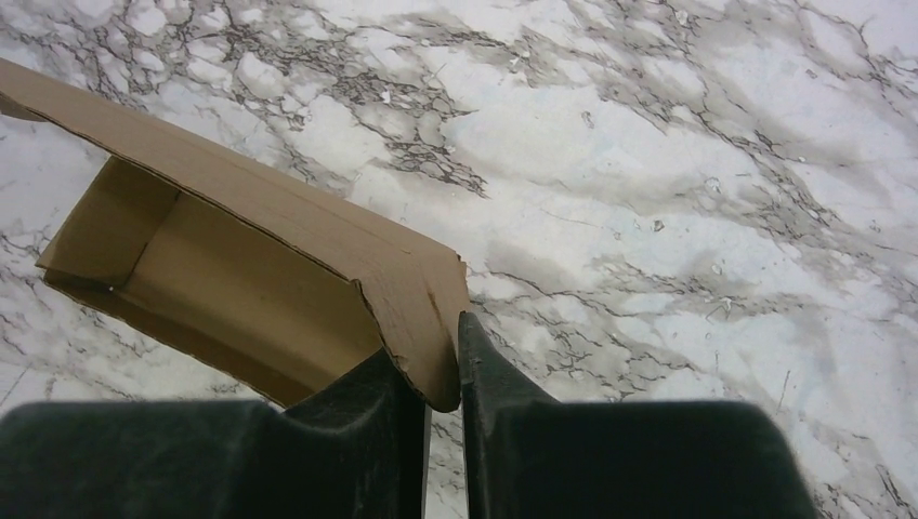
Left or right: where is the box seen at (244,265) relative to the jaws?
left
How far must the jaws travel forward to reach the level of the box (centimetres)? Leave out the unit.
8.6
